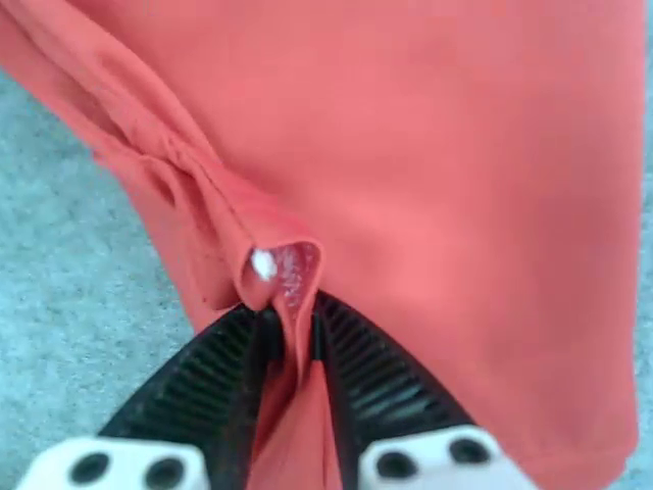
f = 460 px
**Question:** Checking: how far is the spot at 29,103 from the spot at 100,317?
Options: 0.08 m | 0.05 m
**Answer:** 0.08 m

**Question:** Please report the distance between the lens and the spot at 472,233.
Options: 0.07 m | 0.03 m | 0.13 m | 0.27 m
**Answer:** 0.13 m

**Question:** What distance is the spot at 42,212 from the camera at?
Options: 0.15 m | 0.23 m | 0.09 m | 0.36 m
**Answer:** 0.15 m

